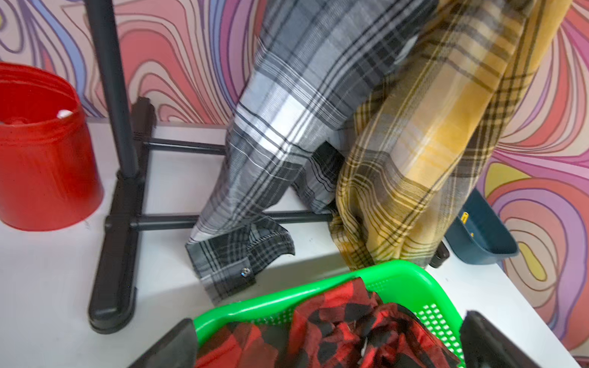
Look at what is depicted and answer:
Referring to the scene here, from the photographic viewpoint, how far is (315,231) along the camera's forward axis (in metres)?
0.479

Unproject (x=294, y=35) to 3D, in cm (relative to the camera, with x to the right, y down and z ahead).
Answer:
(0.1, -9.2, 17.2)

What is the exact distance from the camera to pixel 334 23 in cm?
16.3

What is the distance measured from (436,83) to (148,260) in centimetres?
39.6

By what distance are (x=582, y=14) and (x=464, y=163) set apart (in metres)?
0.571

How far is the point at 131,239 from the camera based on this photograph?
13.59 inches

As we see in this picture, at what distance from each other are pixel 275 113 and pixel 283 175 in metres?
0.052

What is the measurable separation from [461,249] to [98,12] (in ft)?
2.283

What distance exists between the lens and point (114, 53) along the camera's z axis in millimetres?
283

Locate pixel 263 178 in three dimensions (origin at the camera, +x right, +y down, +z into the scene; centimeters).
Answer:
(-2.6, -0.4, 22.4)

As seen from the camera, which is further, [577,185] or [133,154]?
[577,185]

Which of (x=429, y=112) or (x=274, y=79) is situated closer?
(x=274, y=79)

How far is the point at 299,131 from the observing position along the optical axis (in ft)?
0.663

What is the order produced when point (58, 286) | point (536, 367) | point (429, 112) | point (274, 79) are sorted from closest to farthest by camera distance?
point (536, 367), point (274, 79), point (429, 112), point (58, 286)

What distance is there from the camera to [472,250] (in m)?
0.525

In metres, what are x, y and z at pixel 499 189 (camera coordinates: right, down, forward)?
(0.549, 0.014, 0.623)

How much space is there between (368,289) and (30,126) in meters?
0.409

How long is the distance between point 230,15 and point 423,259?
52.0 centimetres

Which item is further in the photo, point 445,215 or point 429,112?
point 445,215

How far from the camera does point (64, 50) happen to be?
447mm

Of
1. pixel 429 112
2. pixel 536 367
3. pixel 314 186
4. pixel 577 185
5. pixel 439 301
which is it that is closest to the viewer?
pixel 536 367

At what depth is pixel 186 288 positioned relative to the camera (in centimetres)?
35.3

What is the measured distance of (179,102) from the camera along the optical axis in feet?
1.853
